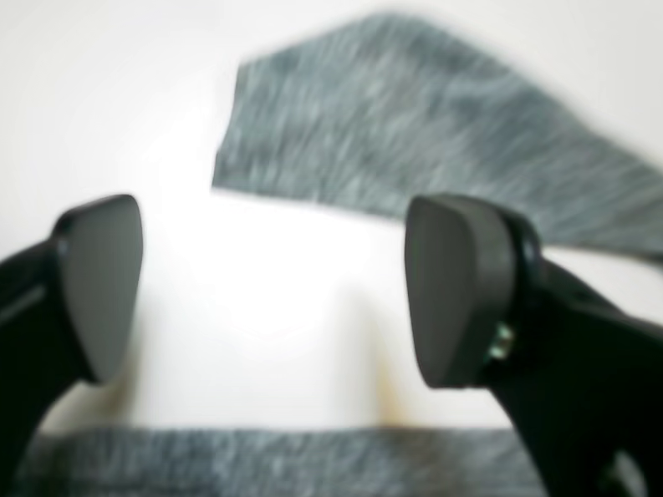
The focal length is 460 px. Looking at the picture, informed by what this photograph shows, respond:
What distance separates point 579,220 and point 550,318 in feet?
0.464

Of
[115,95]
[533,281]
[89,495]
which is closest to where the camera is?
[533,281]

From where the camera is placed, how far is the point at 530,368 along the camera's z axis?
7.9cm

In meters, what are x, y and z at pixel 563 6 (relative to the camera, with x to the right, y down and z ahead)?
(0.112, -0.119, 0.237)

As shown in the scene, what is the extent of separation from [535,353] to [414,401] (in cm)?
9.1

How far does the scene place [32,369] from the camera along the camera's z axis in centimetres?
6.6

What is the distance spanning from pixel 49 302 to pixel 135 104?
0.454ft

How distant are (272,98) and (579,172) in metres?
0.131

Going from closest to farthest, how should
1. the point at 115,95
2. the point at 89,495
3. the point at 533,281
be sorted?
the point at 533,281 < the point at 89,495 < the point at 115,95

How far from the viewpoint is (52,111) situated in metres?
0.175

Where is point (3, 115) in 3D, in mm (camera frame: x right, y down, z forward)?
(-134, -55, 171)

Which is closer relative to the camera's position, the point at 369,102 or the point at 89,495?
the point at 89,495

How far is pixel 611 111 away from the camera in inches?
8.57

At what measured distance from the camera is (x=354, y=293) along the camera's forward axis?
17.1 cm

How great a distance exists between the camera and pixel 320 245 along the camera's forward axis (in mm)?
175

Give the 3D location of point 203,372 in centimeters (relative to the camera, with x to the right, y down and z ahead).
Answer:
(-4.4, 4.3, 15.2)

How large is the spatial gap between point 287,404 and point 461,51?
0.168 m

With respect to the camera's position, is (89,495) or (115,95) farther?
(115,95)

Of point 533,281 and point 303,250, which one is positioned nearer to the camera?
point 533,281

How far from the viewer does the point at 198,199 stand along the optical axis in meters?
0.172

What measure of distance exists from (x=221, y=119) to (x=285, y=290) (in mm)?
78

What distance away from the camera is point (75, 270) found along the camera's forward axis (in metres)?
0.073

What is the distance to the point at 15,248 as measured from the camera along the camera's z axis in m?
0.155
